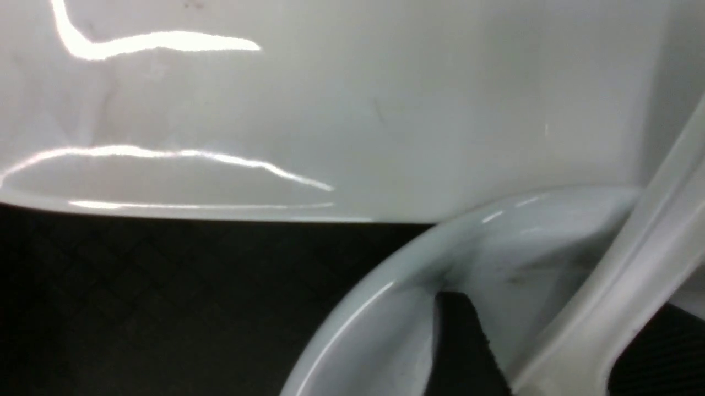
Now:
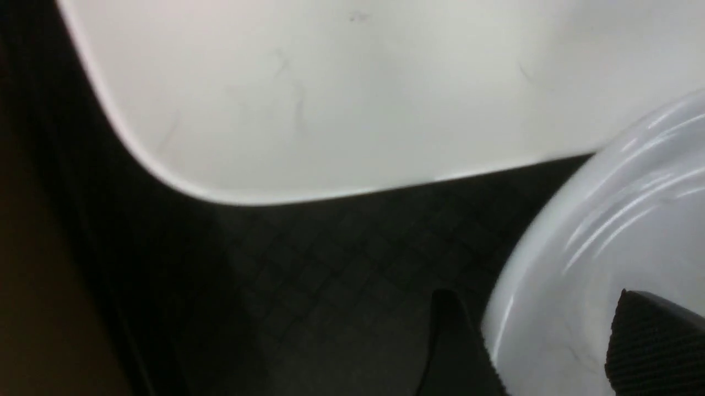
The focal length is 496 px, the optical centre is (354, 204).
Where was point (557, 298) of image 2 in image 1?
[380, 360]
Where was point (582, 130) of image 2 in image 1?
[440, 189]
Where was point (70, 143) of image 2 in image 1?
out of view
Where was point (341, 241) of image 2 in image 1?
[166, 252]
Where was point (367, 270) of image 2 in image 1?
[193, 287]
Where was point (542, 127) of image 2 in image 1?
[399, 176]
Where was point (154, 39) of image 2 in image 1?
out of view
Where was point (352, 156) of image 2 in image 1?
[184, 164]
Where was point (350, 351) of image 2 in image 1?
[167, 366]
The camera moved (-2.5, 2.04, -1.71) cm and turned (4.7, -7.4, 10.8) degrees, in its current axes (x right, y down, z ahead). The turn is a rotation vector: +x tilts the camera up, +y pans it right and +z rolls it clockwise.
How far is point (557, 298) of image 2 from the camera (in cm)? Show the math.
In image 1: (380, 360)
Lens distortion: small
Without the rotation = (380, 360) rotated by (-4.7, 7.4, -10.8) degrees = (481, 395)
Disparity in y = 395 - 298 = 97 px
Pixels from centre = 395 - 204 = 191 px
Depth = (focal length * move down - pixels from centre * move ahead) / disparity = (496 * 2.04 - 191 * (-1.71)) / 97 = (1011.84 - (-326.61)) / 97 = 1338.45 / 97 = 13.8 cm
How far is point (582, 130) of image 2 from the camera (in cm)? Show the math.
In image 1: (440, 189)
Lens distortion: small
Without the rotation = (440, 189) rotated by (-4.7, 7.4, -10.8) degrees = (507, 207)
Disparity in y = 207 - 130 = 77 px
Pixels from centre = 207 - 204 = 3 px
Depth = (focal length * move down - pixels from centre * move ahead) / disparity = (496 * 2.04 - 3 * (-1.71)) / 77 = (1011.84 - (-5.13)) / 77 = 1016.97 / 77 = 13.2 cm
